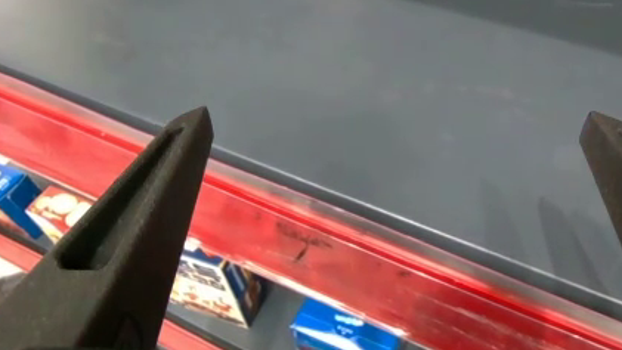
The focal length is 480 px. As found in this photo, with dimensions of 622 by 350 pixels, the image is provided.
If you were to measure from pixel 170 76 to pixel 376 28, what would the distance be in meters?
0.10

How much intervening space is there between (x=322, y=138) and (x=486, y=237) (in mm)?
77

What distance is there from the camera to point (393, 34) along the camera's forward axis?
0.796 feet

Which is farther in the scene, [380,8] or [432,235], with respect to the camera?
[380,8]

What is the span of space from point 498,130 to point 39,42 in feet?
0.76

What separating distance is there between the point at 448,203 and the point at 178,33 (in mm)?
164

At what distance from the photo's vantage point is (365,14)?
0.25 meters

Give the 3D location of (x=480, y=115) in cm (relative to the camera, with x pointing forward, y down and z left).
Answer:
(20.7, -2.6, -7.6)

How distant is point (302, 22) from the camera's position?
0.831 feet

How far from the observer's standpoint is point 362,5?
25.9 centimetres

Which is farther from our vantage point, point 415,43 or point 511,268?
point 415,43

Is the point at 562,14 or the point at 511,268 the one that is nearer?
the point at 511,268

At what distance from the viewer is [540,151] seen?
0.19 meters

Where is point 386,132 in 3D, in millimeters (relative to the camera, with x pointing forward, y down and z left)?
(205, -18, -33)

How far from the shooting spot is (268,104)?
219mm

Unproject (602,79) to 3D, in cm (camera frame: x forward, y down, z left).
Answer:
(21.5, -4.6, -14.1)

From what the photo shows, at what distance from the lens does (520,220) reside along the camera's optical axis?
0.17 metres

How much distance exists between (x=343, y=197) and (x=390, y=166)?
2.4 cm

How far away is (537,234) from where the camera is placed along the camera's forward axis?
17.1 cm

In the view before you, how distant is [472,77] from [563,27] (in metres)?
0.07

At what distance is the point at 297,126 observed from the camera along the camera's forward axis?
0.688 feet
